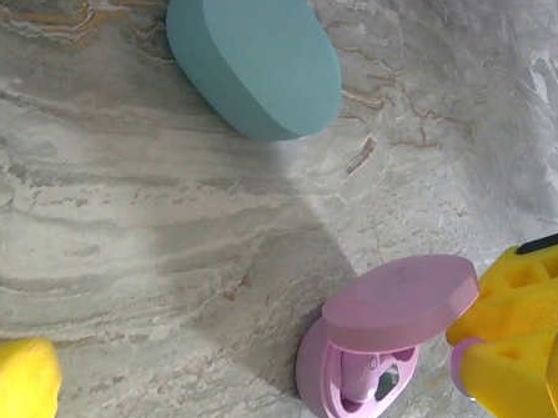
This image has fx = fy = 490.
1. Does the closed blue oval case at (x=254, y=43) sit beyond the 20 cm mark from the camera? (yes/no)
no
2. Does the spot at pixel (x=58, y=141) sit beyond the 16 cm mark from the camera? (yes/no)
no
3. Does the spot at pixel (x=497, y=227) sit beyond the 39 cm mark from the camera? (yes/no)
no
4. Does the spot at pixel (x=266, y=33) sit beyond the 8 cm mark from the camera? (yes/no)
yes
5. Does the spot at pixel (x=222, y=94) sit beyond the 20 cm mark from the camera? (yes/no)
no
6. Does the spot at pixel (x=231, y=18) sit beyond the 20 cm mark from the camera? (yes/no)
no
